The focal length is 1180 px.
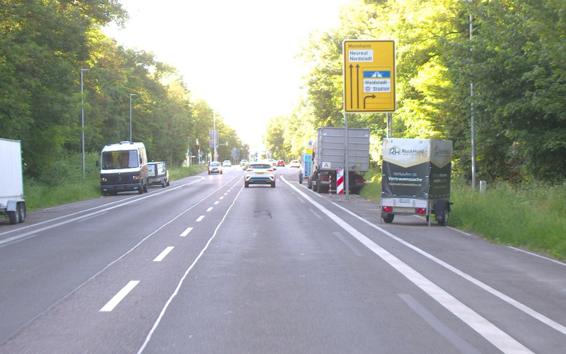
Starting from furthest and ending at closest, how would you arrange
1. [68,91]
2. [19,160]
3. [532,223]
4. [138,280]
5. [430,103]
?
[430,103] > [68,91] > [19,160] > [532,223] > [138,280]

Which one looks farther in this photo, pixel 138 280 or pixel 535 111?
pixel 535 111

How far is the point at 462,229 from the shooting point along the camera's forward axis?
92.8ft

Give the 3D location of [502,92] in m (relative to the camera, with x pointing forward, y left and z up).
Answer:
(41.85, -7.80, 2.97)

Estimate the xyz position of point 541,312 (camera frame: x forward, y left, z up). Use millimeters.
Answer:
(12404, -2721, -1420)

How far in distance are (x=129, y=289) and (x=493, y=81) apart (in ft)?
98.9

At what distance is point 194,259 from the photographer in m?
18.4

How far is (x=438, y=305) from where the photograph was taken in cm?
1280

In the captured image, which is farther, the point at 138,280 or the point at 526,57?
the point at 526,57

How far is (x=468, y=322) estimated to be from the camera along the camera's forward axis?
37.5 feet

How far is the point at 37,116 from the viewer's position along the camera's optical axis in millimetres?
57633

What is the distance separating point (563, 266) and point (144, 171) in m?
43.6

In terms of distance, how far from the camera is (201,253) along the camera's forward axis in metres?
19.8

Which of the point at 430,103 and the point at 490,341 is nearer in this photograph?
the point at 490,341

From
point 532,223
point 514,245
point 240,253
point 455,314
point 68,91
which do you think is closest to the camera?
point 455,314

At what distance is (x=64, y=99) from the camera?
69283 millimetres

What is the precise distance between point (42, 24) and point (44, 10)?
9425mm

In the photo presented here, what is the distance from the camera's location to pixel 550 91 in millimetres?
37795

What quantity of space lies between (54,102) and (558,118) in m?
32.7

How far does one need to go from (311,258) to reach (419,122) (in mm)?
52267

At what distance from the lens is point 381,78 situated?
1853 inches

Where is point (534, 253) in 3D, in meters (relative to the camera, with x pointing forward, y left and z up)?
(20.63, -4.40, -1.32)

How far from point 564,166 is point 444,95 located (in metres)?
22.7
